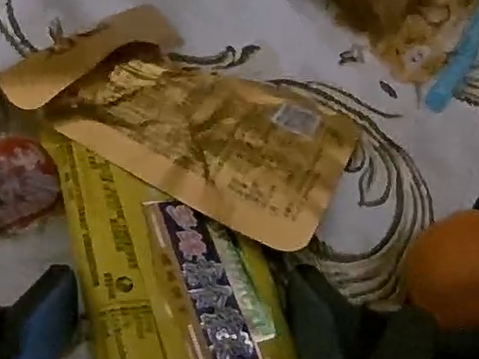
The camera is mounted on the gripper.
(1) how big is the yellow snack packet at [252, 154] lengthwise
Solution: close to 9.8 cm
